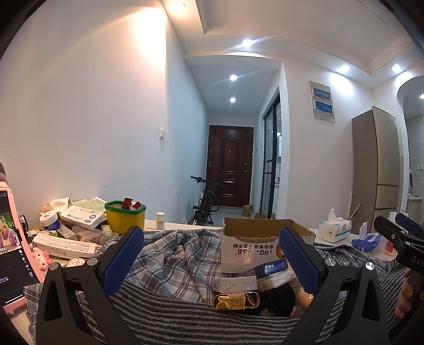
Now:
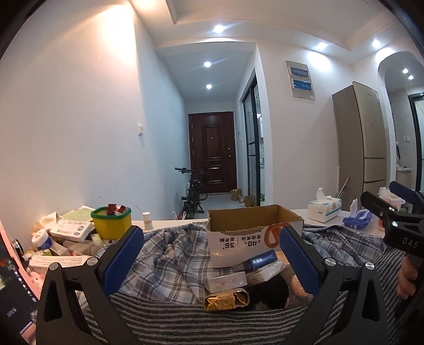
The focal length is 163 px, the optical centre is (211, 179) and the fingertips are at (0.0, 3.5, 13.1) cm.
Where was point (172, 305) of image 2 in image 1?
[178, 301]
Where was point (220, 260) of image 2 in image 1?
[230, 265]
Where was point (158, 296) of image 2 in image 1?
[165, 292]
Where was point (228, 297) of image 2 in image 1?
[239, 297]
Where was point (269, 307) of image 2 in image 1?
[275, 315]
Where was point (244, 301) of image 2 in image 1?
[254, 303]
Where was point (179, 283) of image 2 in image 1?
[186, 283]
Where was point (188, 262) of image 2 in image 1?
[198, 264]
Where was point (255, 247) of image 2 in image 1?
[267, 256]
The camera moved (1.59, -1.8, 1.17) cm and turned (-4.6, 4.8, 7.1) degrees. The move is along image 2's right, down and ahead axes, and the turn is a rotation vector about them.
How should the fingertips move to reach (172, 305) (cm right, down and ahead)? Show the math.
Match in image 1: (178, 301)
Lens distortion: too large to triangulate
Depth by eye ≈ 16.8 cm
Right of the camera ≈ -5.4 cm
Down from the camera ≈ 17.1 cm
From the fingertips = (right, down, depth) - fingertips = (-5.4, 17.1, 16.8) - (0.0, 3.5, 13.1) = (-5.4, 13.6, 3.7) cm
Would closing now pinch that exact spot? no
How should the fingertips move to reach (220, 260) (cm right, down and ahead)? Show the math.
Match in image 1: (230, 265)
Lens distortion: too large to triangulate
Depth by eye ≈ 31.6 cm
Right of the camera ≈ 1.8 cm
Down from the camera ≈ 17.1 cm
From the fingertips = (right, down, depth) - fingertips = (1.8, 17.1, 31.6) - (0.0, 3.5, 13.1) = (1.8, 13.6, 18.5) cm
Would closing now pinch that exact spot? no
